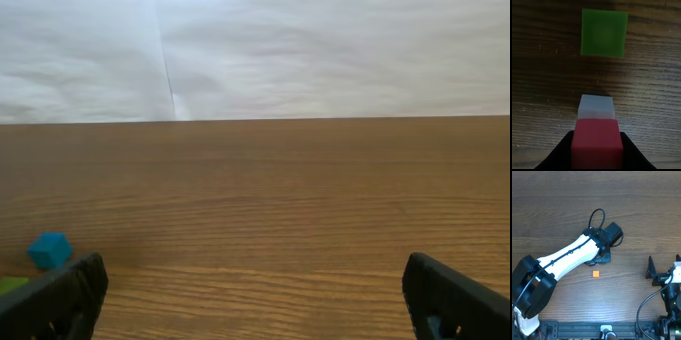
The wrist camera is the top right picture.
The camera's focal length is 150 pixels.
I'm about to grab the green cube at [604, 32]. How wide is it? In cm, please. roughly 2.6cm
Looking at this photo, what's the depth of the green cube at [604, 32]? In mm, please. roughly 88mm
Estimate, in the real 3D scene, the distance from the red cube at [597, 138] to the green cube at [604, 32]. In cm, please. roughly 5.9cm
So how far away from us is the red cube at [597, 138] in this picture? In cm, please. roughly 8.1cm
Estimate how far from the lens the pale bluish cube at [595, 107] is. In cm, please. roughly 10.8cm
